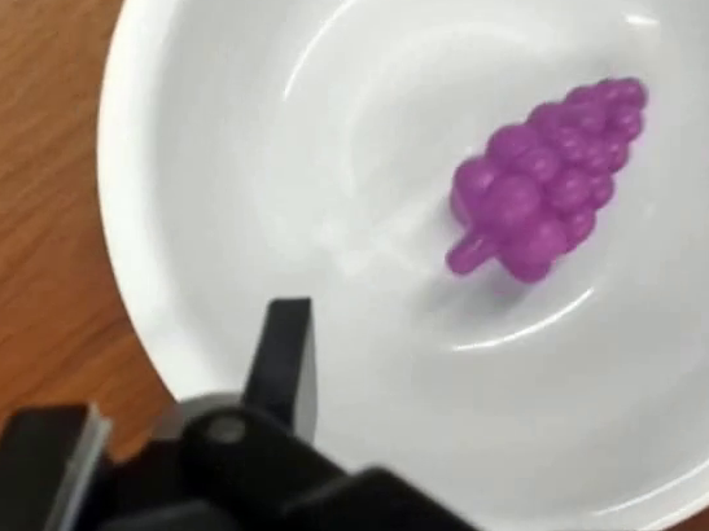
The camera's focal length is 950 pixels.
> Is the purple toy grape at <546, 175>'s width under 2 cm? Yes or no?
no
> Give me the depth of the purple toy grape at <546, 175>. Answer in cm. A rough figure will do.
~27 cm
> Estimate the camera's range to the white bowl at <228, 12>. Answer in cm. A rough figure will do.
~25 cm
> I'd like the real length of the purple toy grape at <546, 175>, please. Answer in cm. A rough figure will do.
~8 cm
